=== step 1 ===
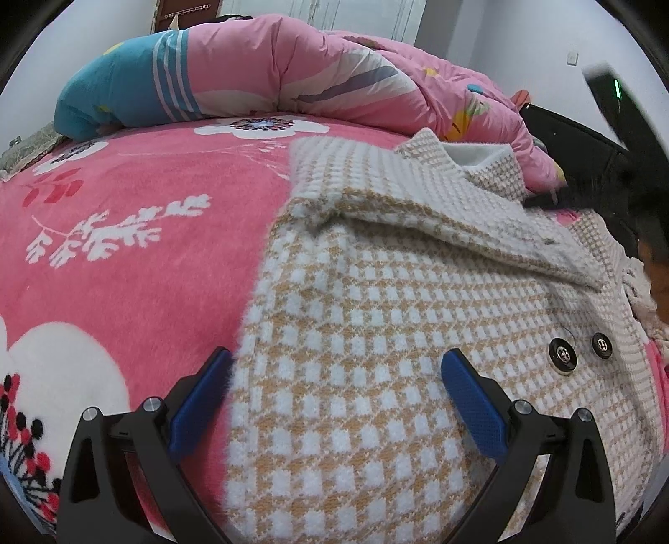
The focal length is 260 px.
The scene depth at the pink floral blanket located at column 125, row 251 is 12.2 centimetres.
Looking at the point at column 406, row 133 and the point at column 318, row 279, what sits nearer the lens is the point at column 318, row 279.
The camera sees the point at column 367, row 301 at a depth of 12.3 centimetres.
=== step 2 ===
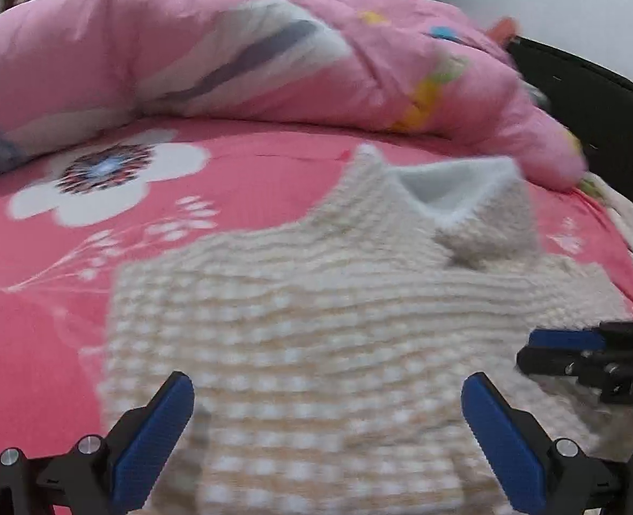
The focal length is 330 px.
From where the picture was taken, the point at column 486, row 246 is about 27.3 centimetres away.
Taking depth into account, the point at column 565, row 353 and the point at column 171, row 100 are 54.5 centimetres apart.
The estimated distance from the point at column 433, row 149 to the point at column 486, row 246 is 32.9 centimetres.
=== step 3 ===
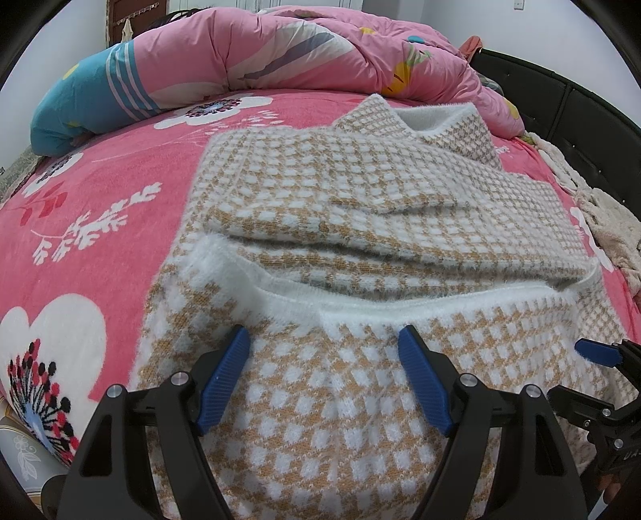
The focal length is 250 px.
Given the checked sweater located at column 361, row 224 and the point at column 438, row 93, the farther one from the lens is the point at column 438, row 93.
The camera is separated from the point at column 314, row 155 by 16.4 centimetres.
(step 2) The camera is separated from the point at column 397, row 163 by 44.8 centimetres.
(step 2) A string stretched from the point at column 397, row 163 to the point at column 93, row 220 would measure 38.7 centimetres.
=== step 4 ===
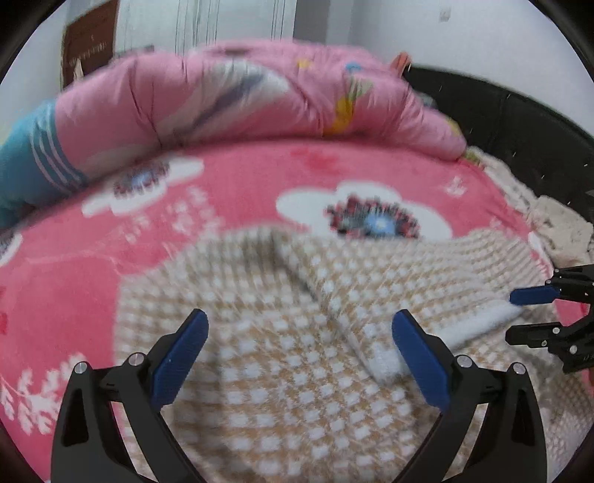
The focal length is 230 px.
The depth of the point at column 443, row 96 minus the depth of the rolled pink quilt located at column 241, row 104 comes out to 38.4 centimetres.
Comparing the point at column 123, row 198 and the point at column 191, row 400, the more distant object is the point at column 123, row 198.
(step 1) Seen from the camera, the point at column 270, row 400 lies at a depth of 8.2 centimetres.
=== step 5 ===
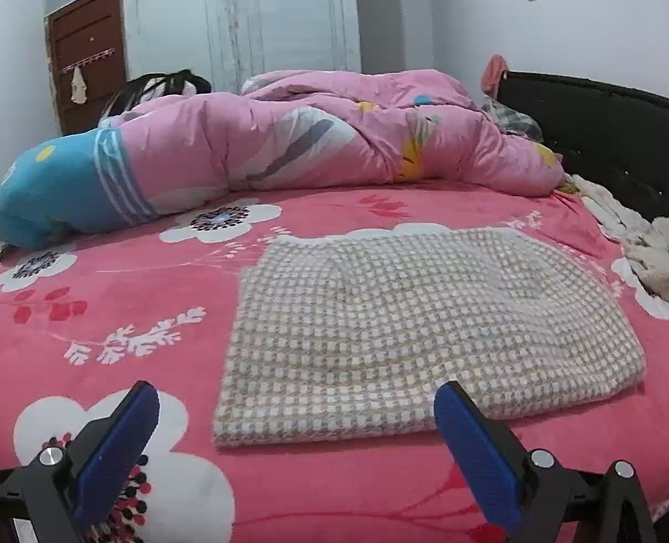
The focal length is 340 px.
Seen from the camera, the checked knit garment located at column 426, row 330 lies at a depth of 30.3 centimetres.
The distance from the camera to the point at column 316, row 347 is 29.8 centimetres.
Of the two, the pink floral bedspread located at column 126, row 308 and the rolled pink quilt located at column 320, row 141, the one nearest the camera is the pink floral bedspread.
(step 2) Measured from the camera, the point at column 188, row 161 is 35.8 centimetres away.
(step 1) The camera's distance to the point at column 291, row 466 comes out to 6.8 centimetres.
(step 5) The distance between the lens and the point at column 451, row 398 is 10.3 centimetres.
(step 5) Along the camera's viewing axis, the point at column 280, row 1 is 173.7 centimetres out.
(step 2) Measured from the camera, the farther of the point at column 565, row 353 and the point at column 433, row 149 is the point at column 433, row 149.
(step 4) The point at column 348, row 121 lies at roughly 50.7 centimetres from the camera.
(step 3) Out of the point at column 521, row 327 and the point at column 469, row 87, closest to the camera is the point at column 521, row 327.
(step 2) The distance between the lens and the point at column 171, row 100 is 42.6 centimetres.
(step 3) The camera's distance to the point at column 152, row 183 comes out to 19.8 centimetres.
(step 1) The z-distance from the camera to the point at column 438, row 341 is 11.6 centimetres.
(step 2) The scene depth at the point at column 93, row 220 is 25.9 centimetres.
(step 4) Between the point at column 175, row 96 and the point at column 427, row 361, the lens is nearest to the point at column 427, row 361.
